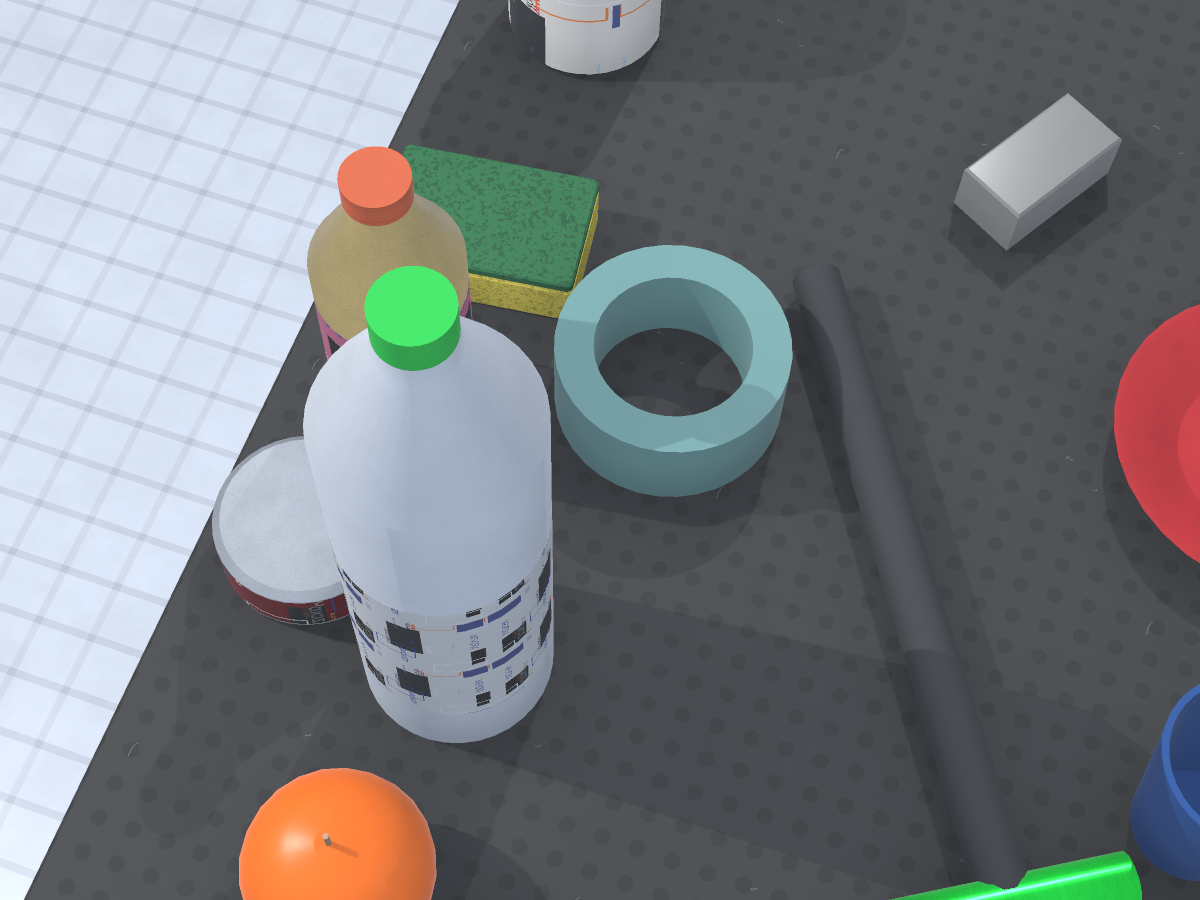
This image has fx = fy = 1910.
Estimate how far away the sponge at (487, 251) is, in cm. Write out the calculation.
True span ≈ 7.3 cm
Edge pixels: (478, 302), (504, 162)
Span in the image = √((504 - 478)² + (302 - 162)²) = 142 px
Distance from the camera = focal length × true span / span in the image = 1910 × 7.3 / 142 = 98.2 cm
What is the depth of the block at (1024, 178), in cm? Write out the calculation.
True span ≈ 8.3 cm
Edge pixels: (972, 219), (1100, 121)
Span in the image = √((1100 - 972)² + (219 - 121)²) = 161 px
Distance from the camera = focal length × true span / span in the image = 1910 × 8.3 / 161 = 98.5 cm
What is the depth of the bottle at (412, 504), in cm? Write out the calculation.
True span ≈ 8.6 cm
Edge pixels: (321, 506), (551, 502)
Span in the image = √((551 - 321)² + (506 - 502)²) = 230 px
Distance from the camera = focal length × true span / span in the image = 1910 × 8.6 / 230 = 71.4 cm
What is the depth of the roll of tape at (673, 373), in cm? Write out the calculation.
True span ≈ 12.3 cm
Edge pixels: (673, 245), (673, 496)
Span in the image = 496 - 245 = 251 px
Distance from the camera = focal length × true span / span in the image = 1910 × 12.3 / 251 = 93.6 cm
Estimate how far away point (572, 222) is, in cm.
95.6
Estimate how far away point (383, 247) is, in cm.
78.6
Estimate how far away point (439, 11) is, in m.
1.977
